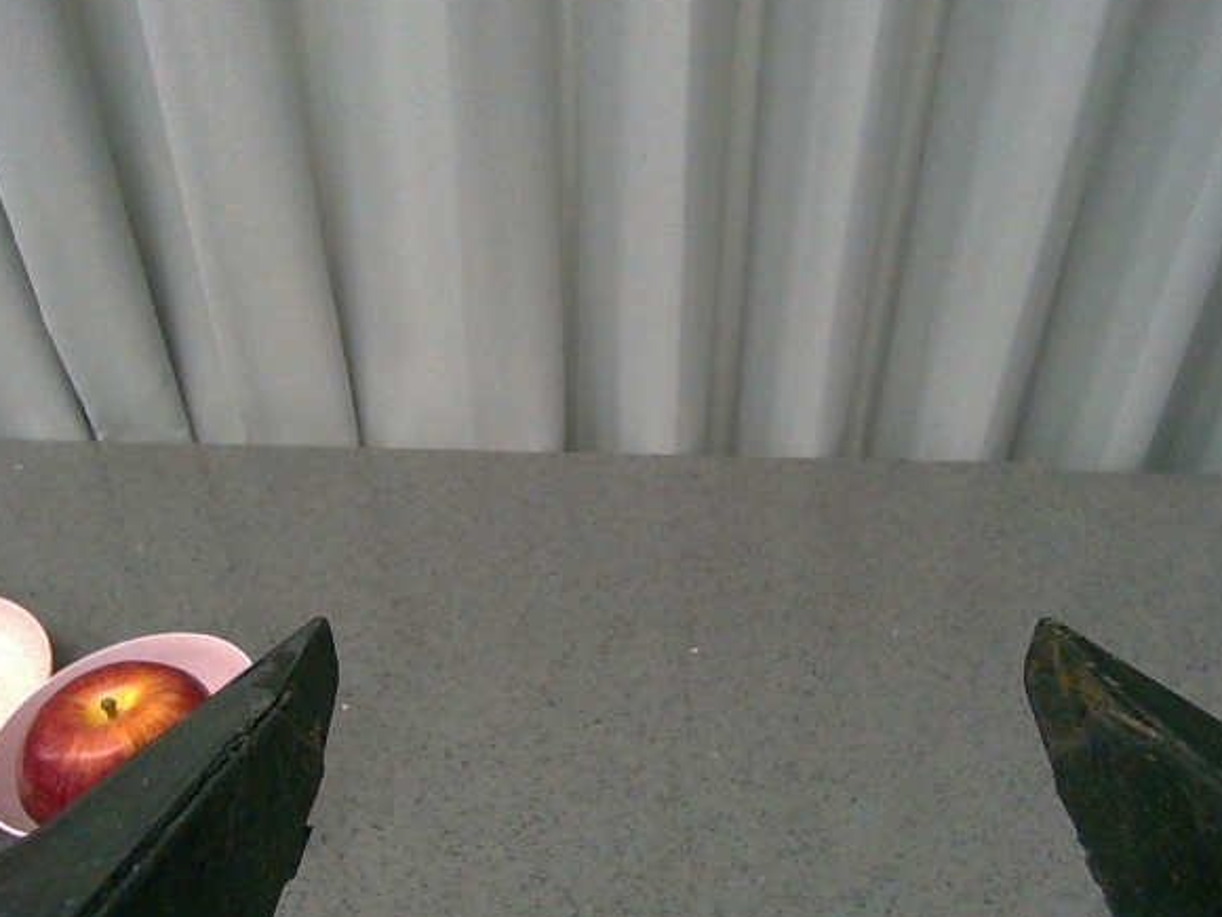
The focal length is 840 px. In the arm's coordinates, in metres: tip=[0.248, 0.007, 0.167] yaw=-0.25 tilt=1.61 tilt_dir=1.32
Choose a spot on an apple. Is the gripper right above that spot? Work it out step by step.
Apple: at (102, 732)
Where the gripper would land: below the picture
Error right in the picture ≈ -0.229 m
Error up in the picture ≈ 0.186 m
Picture right, in the arm's axes = (cos(yaw), sin(yaw)) = (cos(-0.25), sin(-0.25)) = (0.969, -0.247)
Picture up, in the arm's axes = (-sin(yaw), cos(yaw)) = (0.247, 0.969)
Move = error right * picture right + error up * picture up = -0.229 * (0.969, -0.247) + 0.186 * (0.247, 0.969) = (-0.176, 0.237) m
Goal = tip + move = (0.248, 0.007) + (-0.176, 0.237) = (0.072, 0.244) m
Distance to move = sqrt((-0.176)^2 + 0.237^2) = 0.295 m
Lined up (within 0.02 m)? 0.295 >= 0.02, so no
